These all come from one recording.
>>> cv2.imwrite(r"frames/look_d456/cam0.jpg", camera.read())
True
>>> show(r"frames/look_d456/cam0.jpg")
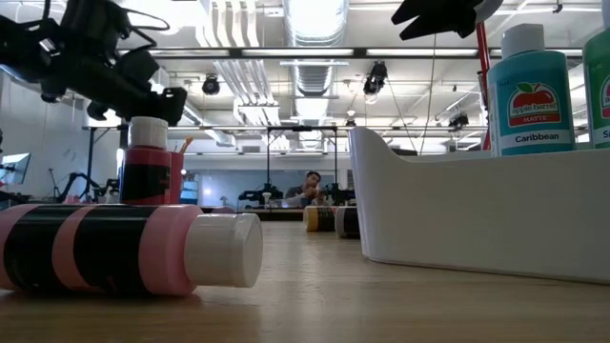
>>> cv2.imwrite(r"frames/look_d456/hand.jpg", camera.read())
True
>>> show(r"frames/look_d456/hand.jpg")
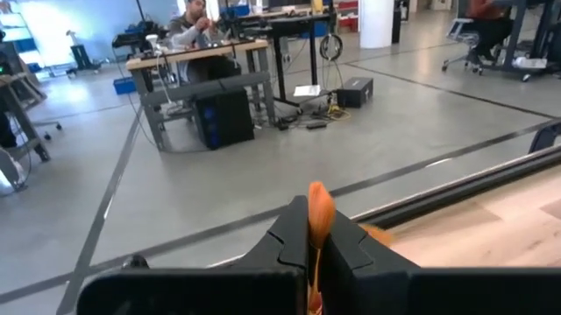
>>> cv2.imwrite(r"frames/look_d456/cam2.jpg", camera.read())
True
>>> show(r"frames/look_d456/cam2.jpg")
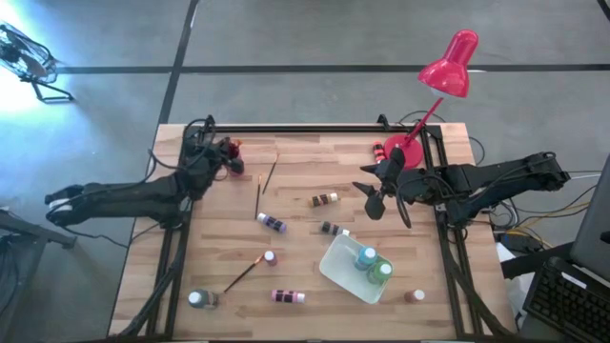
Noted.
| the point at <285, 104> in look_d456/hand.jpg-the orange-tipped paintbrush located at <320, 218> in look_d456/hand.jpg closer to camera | The orange-tipped paintbrush located at <320, 218> in look_d456/hand.jpg. |
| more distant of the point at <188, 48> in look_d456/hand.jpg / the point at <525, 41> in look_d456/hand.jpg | The point at <525, 41> in look_d456/hand.jpg. |
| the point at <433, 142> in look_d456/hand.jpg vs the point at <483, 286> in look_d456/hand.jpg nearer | The point at <483, 286> in look_d456/hand.jpg. |
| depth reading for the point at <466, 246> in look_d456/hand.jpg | 32 centimeters. |
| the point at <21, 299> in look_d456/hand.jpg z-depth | 135 centimeters. |
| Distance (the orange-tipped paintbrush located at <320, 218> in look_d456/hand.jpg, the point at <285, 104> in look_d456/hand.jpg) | 322 centimeters. |
